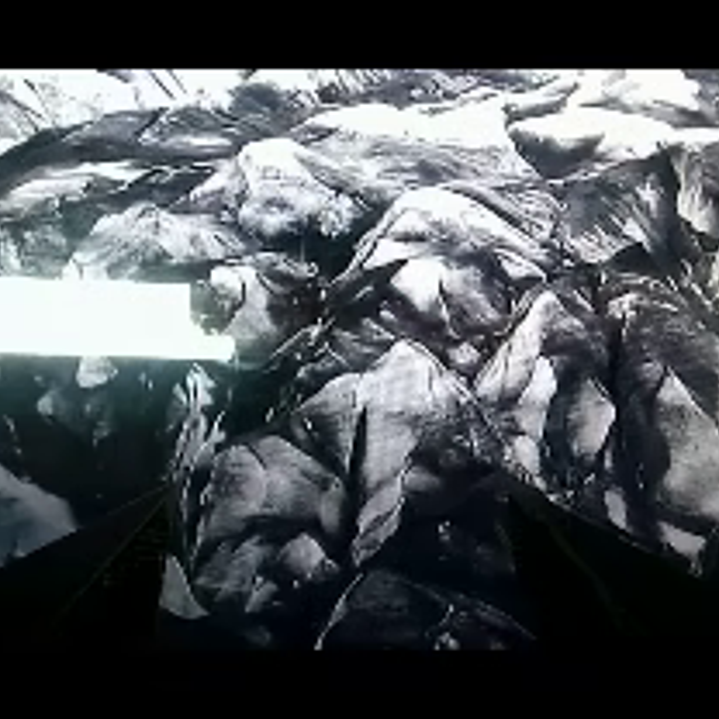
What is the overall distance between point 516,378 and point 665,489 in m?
0.086

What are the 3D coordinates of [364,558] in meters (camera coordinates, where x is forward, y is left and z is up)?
(0.363, -0.002, -0.087)

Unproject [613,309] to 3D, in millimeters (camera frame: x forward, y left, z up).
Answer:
(349, -105, 21)

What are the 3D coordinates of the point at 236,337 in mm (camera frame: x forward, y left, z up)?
(338, 50, 9)

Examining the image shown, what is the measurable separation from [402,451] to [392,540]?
0.135ft

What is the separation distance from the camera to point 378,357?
345 millimetres

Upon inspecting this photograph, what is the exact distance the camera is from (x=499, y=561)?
36.9 cm

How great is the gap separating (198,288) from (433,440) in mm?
117

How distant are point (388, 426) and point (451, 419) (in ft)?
0.087

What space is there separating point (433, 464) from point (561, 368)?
0.068 m

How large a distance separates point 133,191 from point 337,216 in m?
0.080

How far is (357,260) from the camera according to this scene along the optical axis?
335mm

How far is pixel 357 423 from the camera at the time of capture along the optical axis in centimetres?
35.0

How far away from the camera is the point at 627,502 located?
14.51 inches

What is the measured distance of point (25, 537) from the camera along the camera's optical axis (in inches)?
13.76

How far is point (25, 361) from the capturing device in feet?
1.092

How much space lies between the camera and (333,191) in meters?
0.328

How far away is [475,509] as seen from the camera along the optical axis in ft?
1.192
